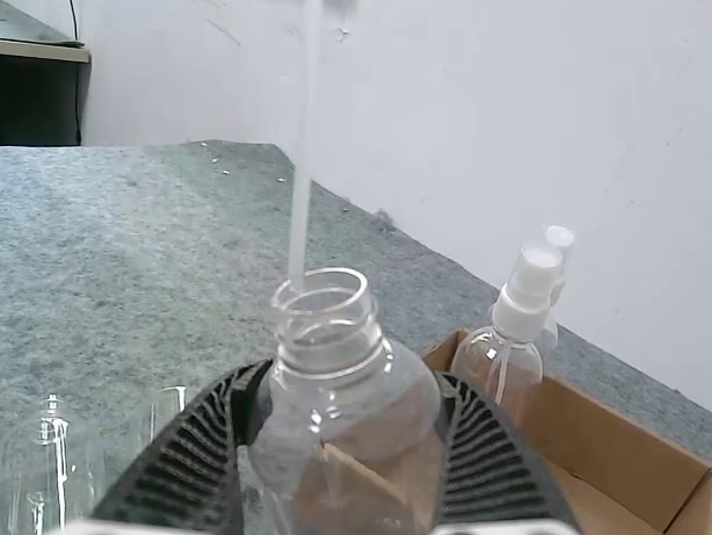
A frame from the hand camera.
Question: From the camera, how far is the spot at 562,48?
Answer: About 18.4 inches from the camera.

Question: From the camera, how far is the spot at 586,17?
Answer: About 17.7 inches from the camera.

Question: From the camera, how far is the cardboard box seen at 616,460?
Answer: About 12.0 inches from the camera.

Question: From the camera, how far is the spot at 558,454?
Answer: About 12.9 inches from the camera.

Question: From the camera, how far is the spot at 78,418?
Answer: About 11.0 inches from the camera.

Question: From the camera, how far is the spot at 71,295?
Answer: About 14.7 inches from the camera.

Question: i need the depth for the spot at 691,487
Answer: The depth is 11.1 inches.

